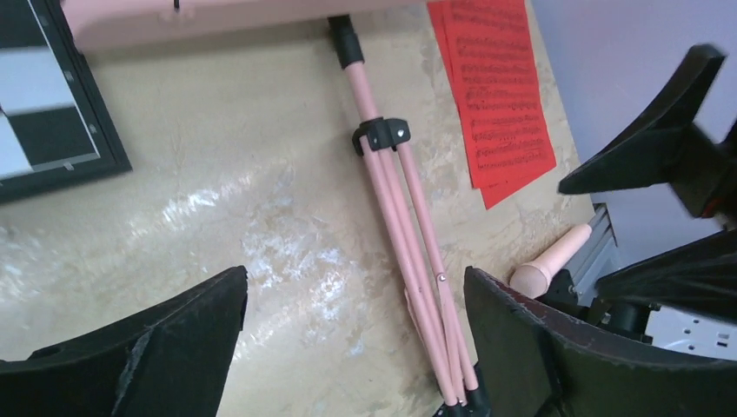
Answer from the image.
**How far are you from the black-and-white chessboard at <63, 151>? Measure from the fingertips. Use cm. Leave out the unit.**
22.5

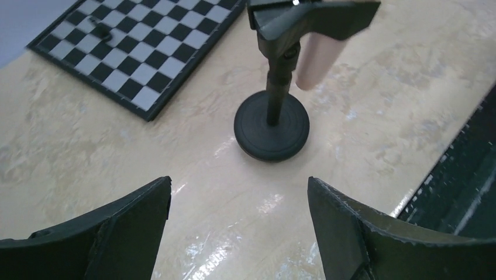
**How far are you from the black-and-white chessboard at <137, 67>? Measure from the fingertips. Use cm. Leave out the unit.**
38.8

